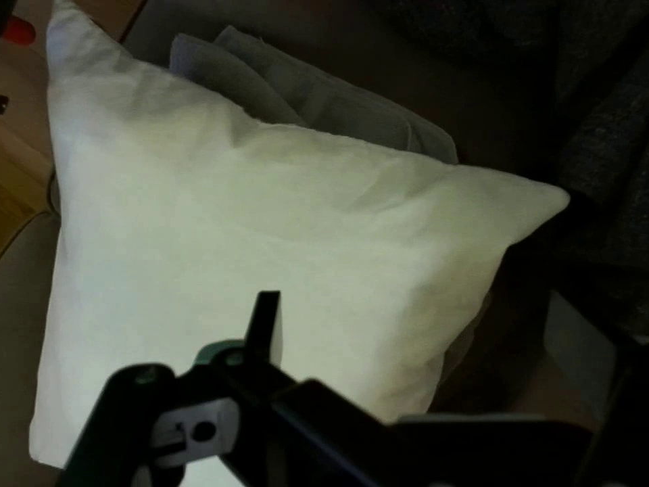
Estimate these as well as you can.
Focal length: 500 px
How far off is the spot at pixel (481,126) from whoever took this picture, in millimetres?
507 mm or so.
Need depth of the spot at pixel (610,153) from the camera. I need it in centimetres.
Approximately 38 cm.
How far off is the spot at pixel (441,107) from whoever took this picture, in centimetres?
51 cm from the camera.
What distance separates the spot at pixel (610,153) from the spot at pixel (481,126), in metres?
~0.15 m
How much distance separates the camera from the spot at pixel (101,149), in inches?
Estimated at 14 in.
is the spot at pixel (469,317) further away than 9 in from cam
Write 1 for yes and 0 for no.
1
